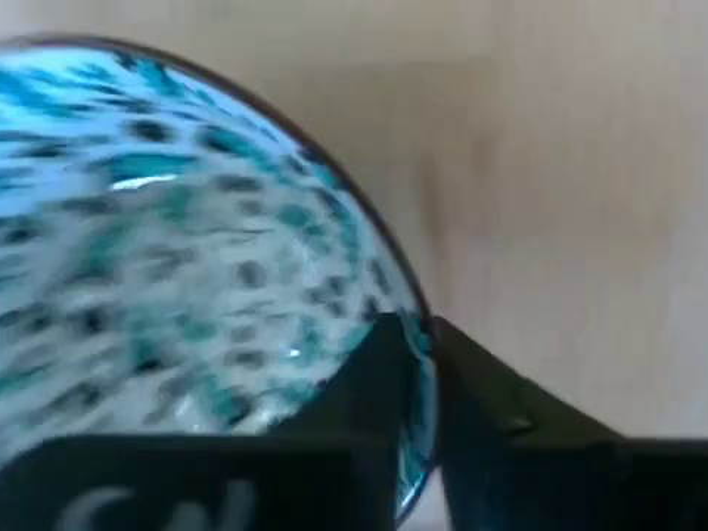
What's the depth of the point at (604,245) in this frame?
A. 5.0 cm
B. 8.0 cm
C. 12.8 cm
C

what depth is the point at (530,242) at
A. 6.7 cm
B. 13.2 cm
B

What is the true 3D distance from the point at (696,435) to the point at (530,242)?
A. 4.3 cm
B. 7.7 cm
B

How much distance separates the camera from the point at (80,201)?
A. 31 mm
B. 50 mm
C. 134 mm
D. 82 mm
C

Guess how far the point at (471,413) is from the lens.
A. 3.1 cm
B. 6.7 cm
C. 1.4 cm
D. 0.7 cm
B

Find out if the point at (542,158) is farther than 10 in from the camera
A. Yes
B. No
B

